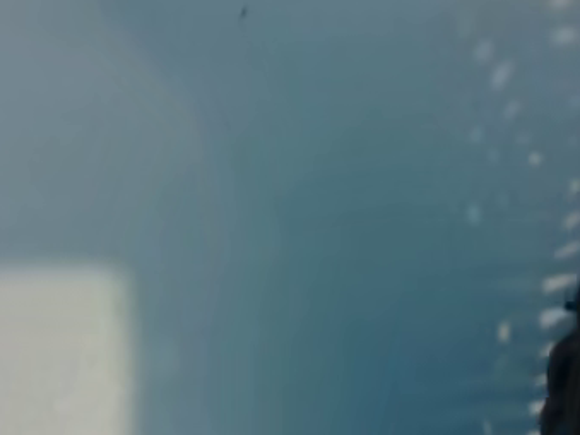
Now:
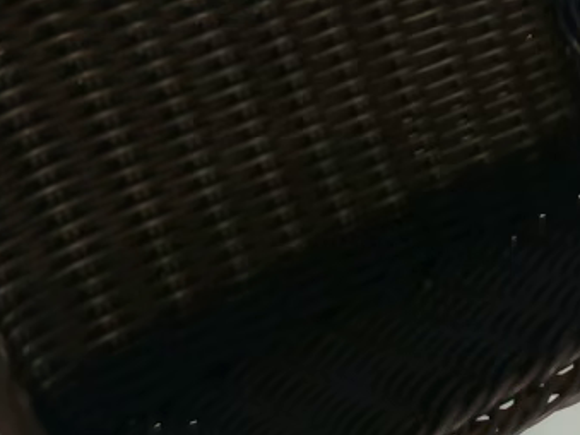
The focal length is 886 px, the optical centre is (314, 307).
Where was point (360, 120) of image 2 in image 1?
out of view
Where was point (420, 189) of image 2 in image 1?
out of view
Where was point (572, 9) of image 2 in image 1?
out of view
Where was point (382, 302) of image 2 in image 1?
out of view
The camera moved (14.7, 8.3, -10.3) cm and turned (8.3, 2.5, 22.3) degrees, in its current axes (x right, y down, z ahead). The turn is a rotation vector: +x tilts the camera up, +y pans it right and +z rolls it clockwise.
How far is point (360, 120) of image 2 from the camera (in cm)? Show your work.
In image 1: out of view, so can't triangulate
Depth ≈ 26.8 cm
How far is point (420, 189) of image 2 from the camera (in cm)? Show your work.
In image 1: out of view, so can't triangulate
Depth ≈ 27.9 cm
